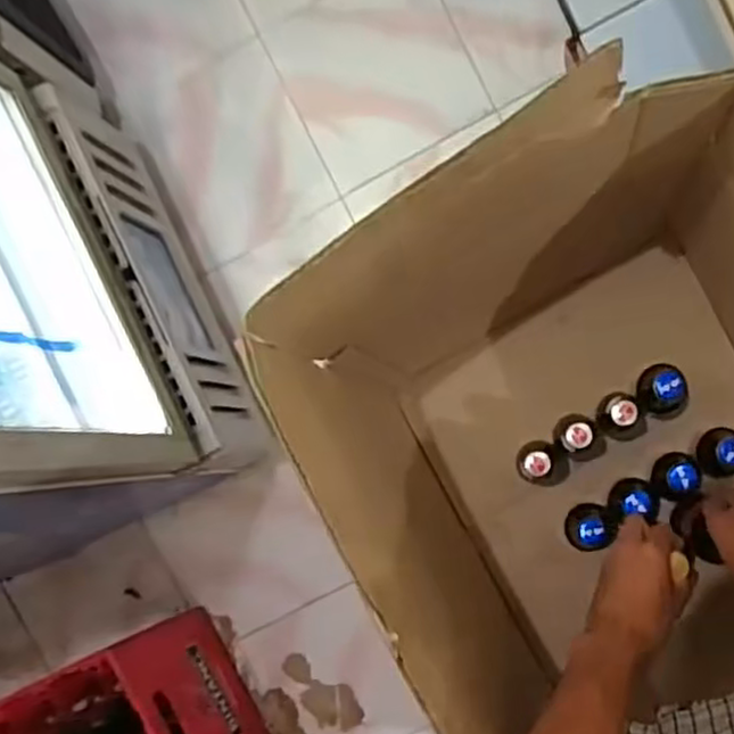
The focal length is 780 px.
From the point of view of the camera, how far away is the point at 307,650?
1366mm

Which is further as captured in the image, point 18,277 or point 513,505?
point 18,277

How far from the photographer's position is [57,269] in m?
1.146

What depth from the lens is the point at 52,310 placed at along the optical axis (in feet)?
3.744

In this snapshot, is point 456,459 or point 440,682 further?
point 456,459

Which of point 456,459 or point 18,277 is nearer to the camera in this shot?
point 456,459

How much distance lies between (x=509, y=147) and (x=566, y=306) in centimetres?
35.7

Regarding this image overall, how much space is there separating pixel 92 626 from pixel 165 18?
3.423 ft

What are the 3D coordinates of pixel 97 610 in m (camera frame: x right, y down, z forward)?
(-0.469, 0.451, 1.442)

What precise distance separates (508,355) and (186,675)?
78.9cm

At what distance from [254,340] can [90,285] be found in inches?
27.05

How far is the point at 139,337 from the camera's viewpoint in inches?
45.50

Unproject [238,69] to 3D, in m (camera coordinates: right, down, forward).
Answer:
(-0.192, -0.474, 1.516)

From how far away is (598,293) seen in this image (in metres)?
0.832

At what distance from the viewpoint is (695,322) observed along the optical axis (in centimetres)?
81.6

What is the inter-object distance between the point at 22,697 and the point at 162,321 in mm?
591

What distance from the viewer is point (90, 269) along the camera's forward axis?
3.791 ft

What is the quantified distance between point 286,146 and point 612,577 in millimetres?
1102

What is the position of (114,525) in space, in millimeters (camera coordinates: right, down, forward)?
(-419, 289, 1409)

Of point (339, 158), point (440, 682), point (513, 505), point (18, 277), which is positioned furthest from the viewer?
point (339, 158)

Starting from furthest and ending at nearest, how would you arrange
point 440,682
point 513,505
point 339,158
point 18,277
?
point 339,158 > point 18,277 > point 513,505 > point 440,682

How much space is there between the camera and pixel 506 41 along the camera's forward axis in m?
1.375

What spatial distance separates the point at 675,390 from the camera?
0.709m
